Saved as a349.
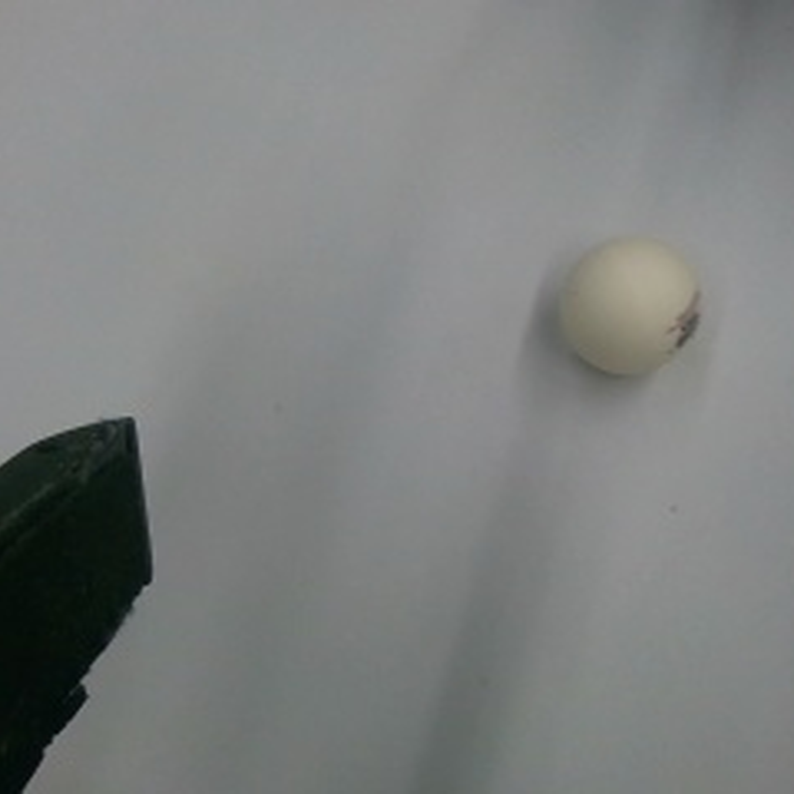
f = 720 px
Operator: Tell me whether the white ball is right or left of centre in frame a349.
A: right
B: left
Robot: A: right
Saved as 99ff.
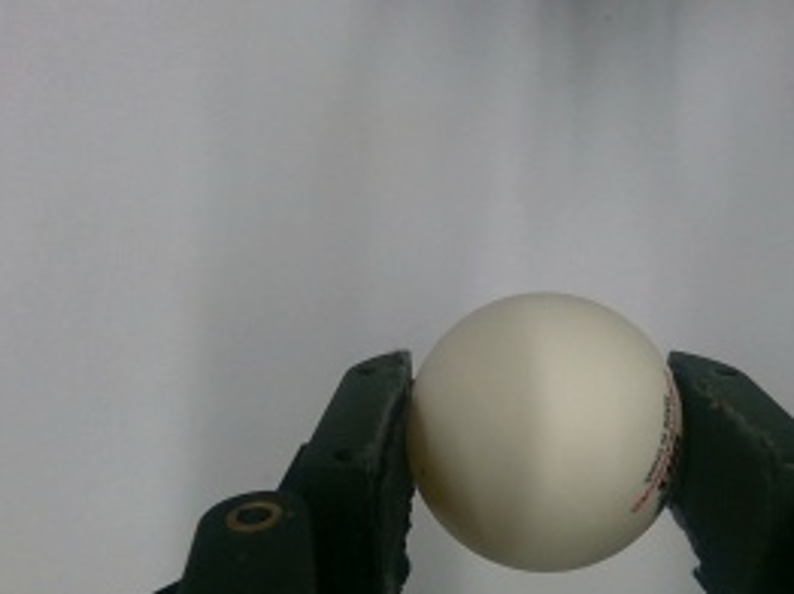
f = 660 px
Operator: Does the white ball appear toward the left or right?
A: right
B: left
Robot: A: right
